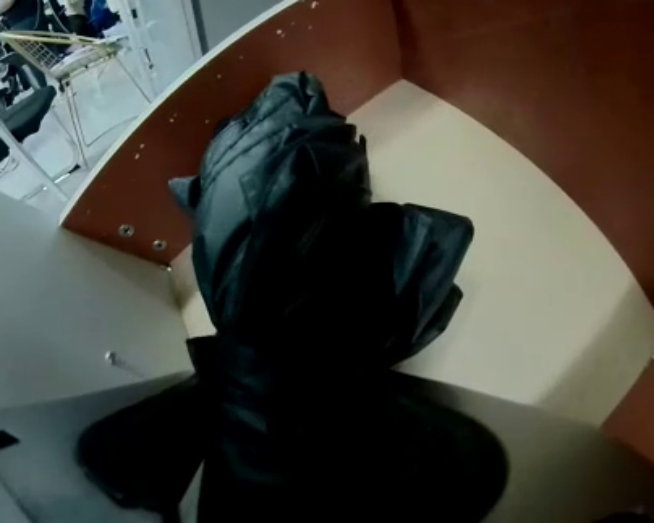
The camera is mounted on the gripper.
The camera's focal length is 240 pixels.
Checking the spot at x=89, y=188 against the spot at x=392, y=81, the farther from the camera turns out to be the spot at x=392, y=81.
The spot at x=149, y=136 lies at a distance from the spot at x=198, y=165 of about 1.4 inches.
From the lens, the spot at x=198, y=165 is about 5.3 inches away.
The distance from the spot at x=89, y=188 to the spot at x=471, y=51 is 9.6 inches.
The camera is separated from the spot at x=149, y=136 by 4.0 inches.
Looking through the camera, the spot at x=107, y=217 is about 4.6 inches away.
